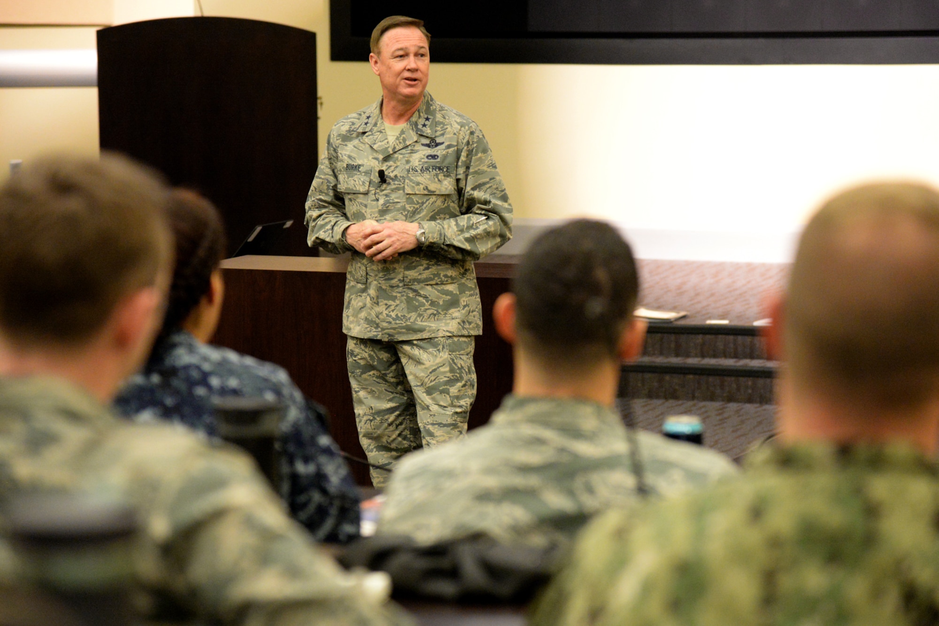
### How far is the camouflage jacket at (535,475) from where the picture was taken?
1. 8.9 ft
2. 2.9 ft
3. 5.1 ft
4. 15.6 ft
1

### Distance of the person in navy blue digital camo at (235,374) from the lens?
1. 21.2 ft
2. 44.3 ft
3. 10.1 ft
4. 4.8 ft
3

